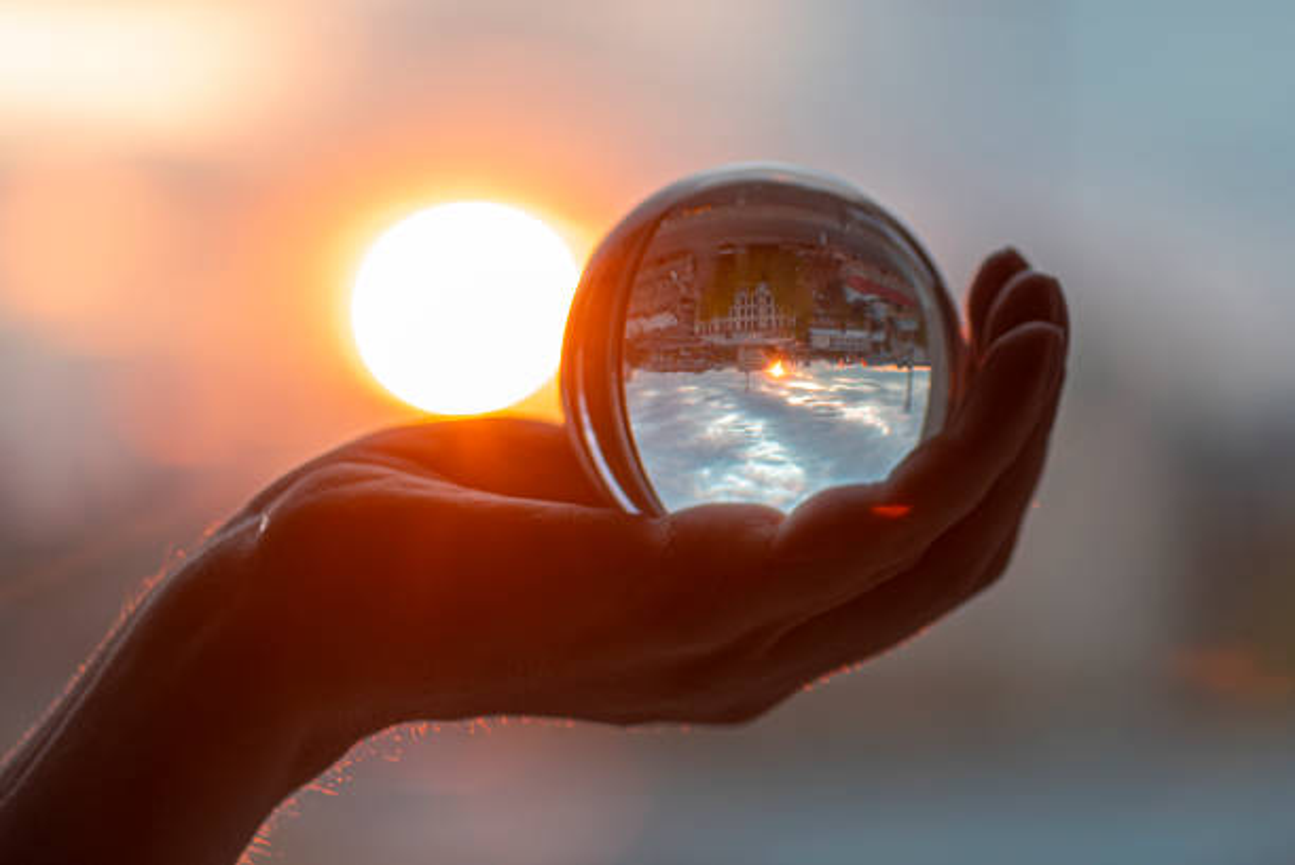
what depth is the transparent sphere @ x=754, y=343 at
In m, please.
It's 0.275m away.
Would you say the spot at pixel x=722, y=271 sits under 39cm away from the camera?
yes
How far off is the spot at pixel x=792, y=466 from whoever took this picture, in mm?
It's about 276mm away.
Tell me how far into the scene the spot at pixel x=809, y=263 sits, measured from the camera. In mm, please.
Maybe 277mm.
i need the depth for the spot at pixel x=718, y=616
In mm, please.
Around 241mm.
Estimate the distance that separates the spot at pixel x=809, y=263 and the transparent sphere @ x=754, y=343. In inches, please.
I get 0.8in.
